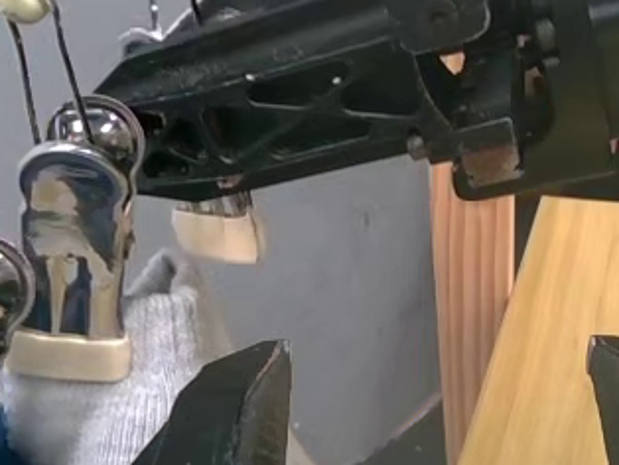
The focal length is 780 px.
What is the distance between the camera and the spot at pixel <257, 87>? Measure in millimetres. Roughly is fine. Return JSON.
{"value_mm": 126}
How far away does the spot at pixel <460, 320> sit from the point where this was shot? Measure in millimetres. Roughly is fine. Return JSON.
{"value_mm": 449}
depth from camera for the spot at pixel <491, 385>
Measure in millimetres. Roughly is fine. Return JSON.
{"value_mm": 381}
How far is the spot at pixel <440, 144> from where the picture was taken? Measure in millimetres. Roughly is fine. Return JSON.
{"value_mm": 123}
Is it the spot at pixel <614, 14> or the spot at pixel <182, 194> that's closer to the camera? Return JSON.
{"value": "spot at pixel <614, 14>"}
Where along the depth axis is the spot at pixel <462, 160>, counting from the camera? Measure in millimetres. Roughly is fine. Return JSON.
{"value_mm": 124}
